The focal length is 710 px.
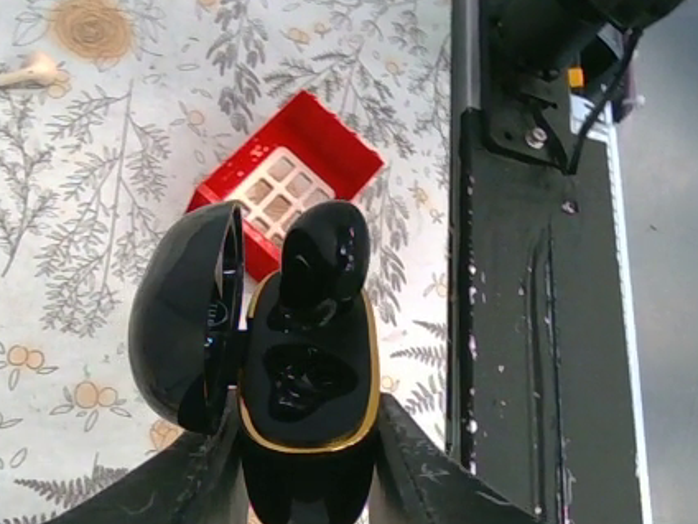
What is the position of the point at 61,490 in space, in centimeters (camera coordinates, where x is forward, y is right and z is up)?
(31.0, -13.2, -10.4)

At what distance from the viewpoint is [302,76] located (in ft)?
1.503

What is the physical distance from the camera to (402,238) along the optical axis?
44.1cm

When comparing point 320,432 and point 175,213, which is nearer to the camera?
point 320,432

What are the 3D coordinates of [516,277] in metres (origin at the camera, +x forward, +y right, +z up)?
(0.463, 0.107, -0.011)

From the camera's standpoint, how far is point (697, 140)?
59.3 centimetres

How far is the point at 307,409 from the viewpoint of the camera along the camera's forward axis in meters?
0.107

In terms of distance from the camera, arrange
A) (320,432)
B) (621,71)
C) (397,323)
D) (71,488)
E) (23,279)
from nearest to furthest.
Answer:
1. (320,432)
2. (71,488)
3. (23,279)
4. (397,323)
5. (621,71)

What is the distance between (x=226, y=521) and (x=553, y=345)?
1.255 feet

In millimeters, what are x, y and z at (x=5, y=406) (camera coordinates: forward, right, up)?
(314, -159, -66)

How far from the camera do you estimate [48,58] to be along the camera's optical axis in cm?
38.0

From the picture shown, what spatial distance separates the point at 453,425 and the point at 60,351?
0.217 meters

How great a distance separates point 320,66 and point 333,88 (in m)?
0.017

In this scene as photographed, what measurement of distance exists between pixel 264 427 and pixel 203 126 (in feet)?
1.102

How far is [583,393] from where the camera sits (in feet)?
1.465

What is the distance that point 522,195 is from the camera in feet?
1.612

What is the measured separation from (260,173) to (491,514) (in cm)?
35.1

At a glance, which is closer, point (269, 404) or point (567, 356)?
point (269, 404)

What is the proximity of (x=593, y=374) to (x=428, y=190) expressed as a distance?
15.8 cm

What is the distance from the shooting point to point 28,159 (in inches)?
14.38

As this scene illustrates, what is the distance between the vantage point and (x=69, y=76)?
393 mm

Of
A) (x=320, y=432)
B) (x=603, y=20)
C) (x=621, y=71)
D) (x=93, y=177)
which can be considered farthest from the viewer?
(x=621, y=71)

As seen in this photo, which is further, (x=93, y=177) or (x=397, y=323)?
(x=397, y=323)
